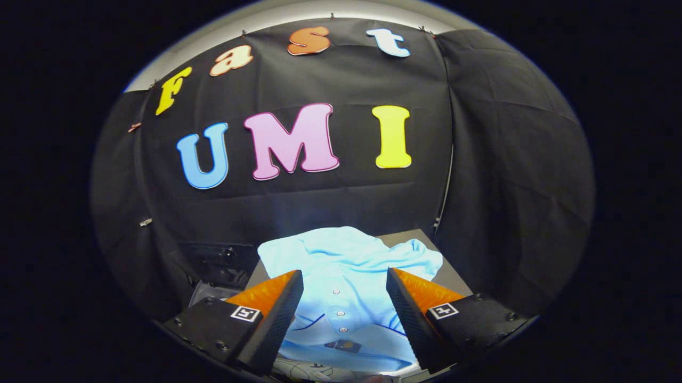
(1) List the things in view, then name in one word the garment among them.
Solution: shirt
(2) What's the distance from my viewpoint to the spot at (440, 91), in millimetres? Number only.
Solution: 613
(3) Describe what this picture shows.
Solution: A fisheye view shows a two-fingered gripper over a light blue buttoned shirt on a table, with colorful letters spelling "Fast UMI" on a black cloth backdrop.
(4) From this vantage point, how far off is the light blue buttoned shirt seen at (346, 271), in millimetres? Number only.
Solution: 263
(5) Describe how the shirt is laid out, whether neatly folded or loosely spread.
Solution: loosely spread out
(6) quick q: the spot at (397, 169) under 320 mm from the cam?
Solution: No.
